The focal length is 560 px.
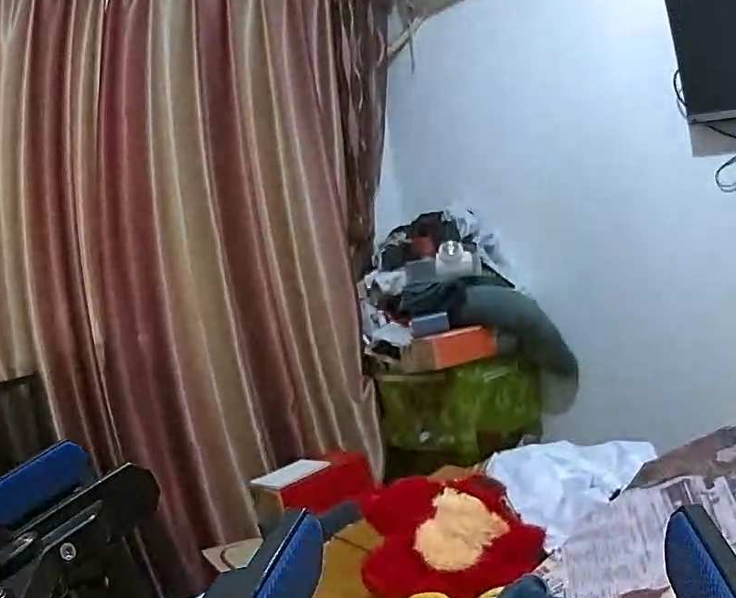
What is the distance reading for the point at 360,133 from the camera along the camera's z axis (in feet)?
7.746

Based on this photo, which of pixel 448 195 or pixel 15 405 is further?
pixel 448 195

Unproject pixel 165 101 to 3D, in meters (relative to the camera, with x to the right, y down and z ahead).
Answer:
(-0.749, -0.702, 1.839)

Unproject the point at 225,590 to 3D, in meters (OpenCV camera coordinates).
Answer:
(-0.028, 0.050, 0.089)

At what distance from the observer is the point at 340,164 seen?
229.5cm

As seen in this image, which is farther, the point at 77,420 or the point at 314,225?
the point at 314,225

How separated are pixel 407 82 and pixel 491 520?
6.869 feet

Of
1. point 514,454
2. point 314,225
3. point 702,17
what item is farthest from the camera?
point 314,225

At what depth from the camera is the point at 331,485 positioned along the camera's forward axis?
1.339m

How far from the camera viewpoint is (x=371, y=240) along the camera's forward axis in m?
2.469

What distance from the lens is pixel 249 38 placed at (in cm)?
206.3

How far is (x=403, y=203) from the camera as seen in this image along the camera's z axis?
99.86 inches

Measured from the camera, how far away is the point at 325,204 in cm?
214.7

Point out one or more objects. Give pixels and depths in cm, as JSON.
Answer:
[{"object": "red plush toy", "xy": [452, 545], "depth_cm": 76.7}]

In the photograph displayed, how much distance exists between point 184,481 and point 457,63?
1.884 metres

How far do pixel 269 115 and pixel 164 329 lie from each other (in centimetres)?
89.5

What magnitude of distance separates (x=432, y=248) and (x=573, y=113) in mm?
697

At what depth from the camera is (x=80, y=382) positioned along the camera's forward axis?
1.676 m
